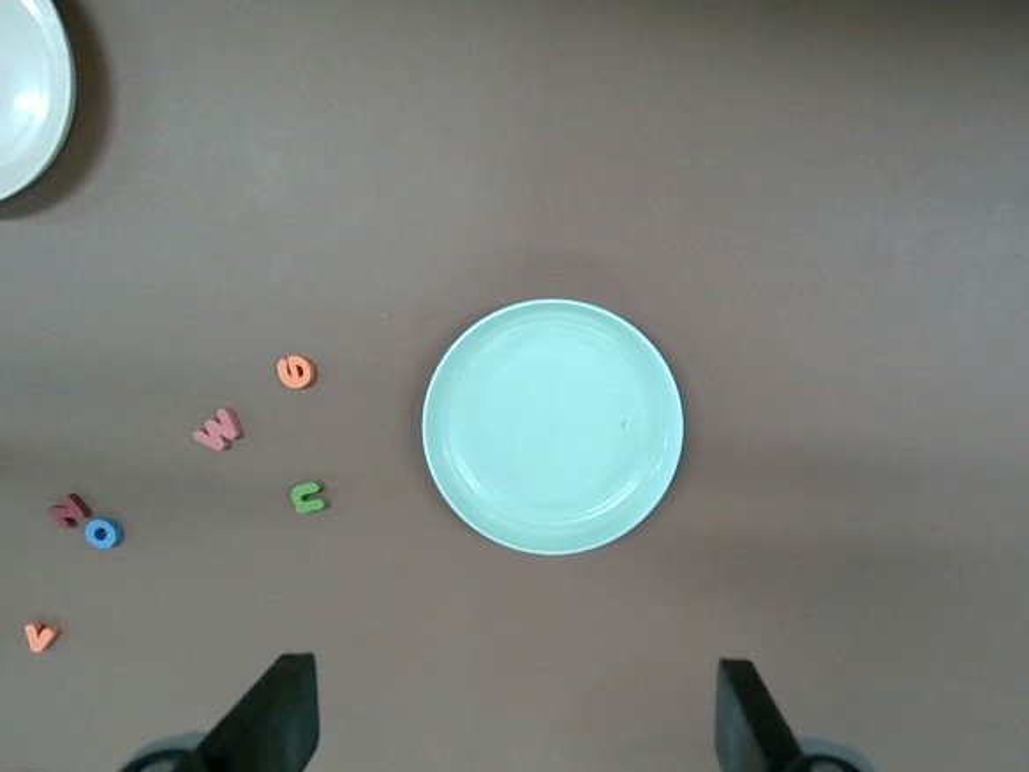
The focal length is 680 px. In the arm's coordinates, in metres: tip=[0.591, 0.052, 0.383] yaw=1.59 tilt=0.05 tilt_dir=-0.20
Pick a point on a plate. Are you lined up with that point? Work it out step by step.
Plate: pixel (554, 427)
Where the gripper would land: (555, 421)
Gap right in the picture ≈ -0.001 m
Gap up in the picture ≈ -0.005 m
Picture right, in the arm's axes = (cos(yaw), sin(yaw)) = (cos(1.59), sin(1.59)) = (-0.019, 1.000)
Picture up, in the arm's axes = (-sin(yaw), cos(yaw)) = (-1.000, -0.019)
Move = gap right · picture right + gap up · picture up = -0.001 · (-0.019, 1.000) + (-0.005) · (-1.000, -0.019) = (0.005, -0.001) m
Goal = tip + move = (0.591, 0.052) + (0.005, -0.001) = (0.596, 0.051) m
Length of the move = √(0.005² + (-0.001)²) = 0.005 m
Lined up (within 0.02 m)? 0.005 < 0.02, so yes
